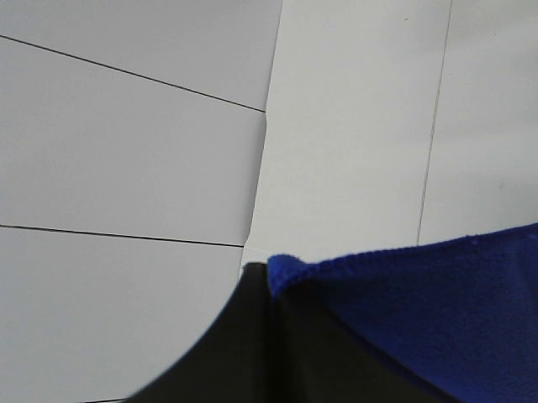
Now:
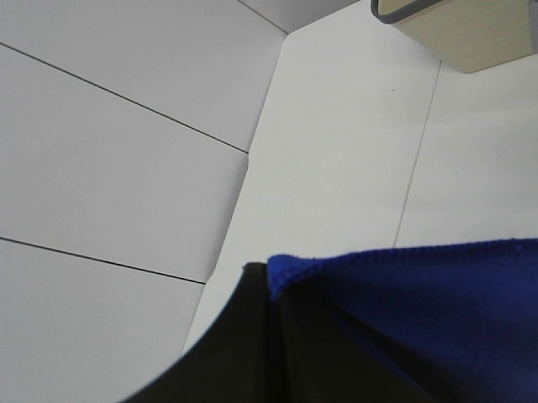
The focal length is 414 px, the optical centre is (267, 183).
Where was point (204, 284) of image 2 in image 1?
[242, 246]
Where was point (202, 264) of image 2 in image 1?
[237, 227]
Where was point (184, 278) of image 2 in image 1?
[222, 243]
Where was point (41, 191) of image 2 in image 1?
[70, 179]
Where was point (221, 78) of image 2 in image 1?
[226, 38]
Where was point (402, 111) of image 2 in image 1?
[418, 39]
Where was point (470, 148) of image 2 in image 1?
[496, 66]
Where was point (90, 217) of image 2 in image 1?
[121, 198]
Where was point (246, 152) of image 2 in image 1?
[263, 111]
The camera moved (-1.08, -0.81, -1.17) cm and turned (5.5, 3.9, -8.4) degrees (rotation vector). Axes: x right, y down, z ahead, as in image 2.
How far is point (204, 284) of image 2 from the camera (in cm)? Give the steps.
Same point in image 1: (242, 246)
Lens distortion: small
Corrected for the turn = (242, 246) rotated by (-5.5, -3.9, 8.4) degrees = (201, 281)
Disparity in x = 201 - 204 = -3 px, too small to triangulate
Estimated depth ≈ 115.8 cm
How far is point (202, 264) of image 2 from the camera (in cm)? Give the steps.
Same point in image 1: (237, 227)
Lens distortion: small
Corrected for the turn = (237, 227) rotated by (-5.5, -3.9, 8.4) degrees = (199, 261)
Disparity in x = 199 - 202 = -3 px, too small to triangulate
Estimated depth ≈ 115.0 cm
